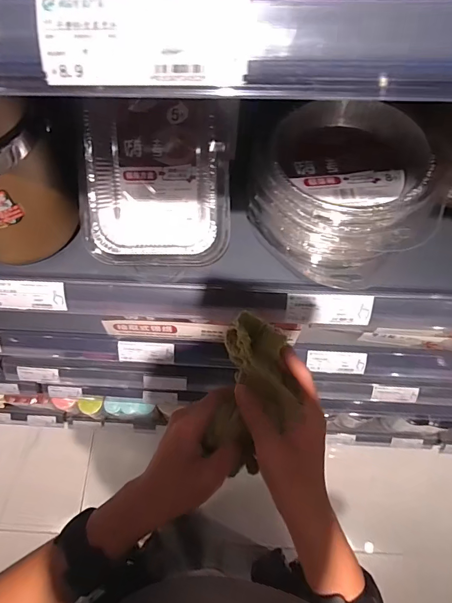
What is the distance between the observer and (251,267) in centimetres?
45.6

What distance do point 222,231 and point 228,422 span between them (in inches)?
7.72

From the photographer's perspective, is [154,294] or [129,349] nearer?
[154,294]

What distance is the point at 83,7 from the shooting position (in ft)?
0.534

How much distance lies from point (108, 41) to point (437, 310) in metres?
0.559

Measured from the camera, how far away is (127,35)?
0.550 feet

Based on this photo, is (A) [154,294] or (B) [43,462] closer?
(A) [154,294]

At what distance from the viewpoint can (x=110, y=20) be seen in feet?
0.542

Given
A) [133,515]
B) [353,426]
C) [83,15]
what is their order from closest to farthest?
[83,15] → [133,515] → [353,426]

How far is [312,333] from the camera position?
2.093 ft

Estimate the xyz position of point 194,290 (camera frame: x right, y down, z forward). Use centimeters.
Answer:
(-3.6, -1.3, 43.4)

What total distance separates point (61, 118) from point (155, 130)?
4.08 inches

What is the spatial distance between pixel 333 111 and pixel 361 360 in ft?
1.307

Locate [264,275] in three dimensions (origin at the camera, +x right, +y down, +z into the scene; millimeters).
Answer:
(45, -33, 456)

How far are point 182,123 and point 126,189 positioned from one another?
0.323ft

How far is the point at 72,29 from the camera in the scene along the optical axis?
6.54 inches

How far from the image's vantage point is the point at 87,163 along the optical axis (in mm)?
388

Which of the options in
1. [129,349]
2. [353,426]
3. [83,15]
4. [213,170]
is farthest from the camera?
[353,426]

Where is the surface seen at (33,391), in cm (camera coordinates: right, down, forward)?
(-54.5, 25.2, 106.8)

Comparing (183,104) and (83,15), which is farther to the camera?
(183,104)

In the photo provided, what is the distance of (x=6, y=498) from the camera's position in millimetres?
1283

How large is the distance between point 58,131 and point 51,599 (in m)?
0.409

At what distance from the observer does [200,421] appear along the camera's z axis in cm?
34.9
